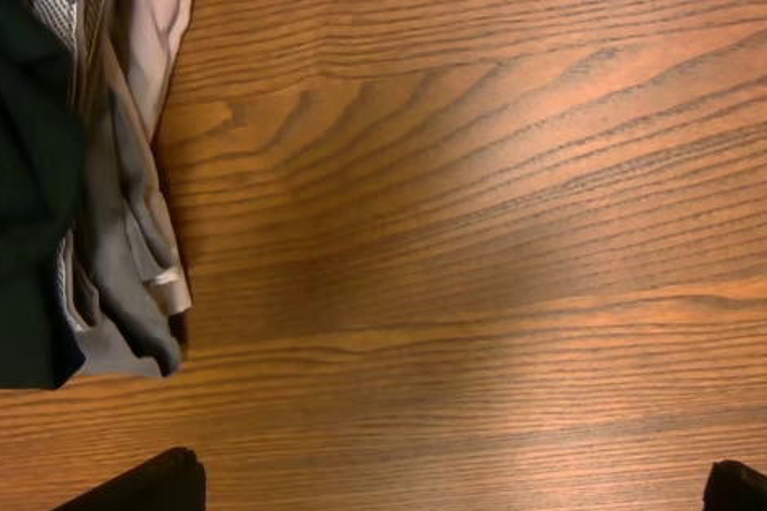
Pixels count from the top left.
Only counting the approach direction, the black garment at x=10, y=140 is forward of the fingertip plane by 8.4 cm.
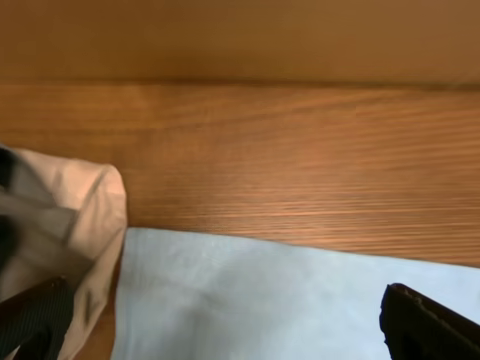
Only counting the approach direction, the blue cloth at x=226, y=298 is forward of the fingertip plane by 11.6 cm.
